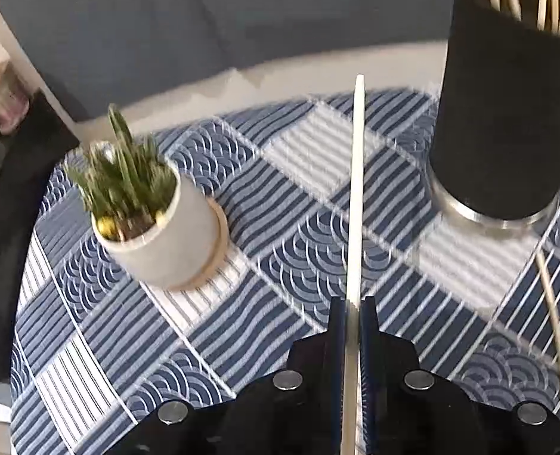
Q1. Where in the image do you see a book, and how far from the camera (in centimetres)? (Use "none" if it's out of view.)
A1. none

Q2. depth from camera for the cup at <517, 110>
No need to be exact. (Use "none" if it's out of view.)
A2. Around 15 cm.

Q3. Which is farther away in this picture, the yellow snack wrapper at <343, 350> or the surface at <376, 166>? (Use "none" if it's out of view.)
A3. none

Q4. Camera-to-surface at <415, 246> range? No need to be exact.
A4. Around 24 cm.

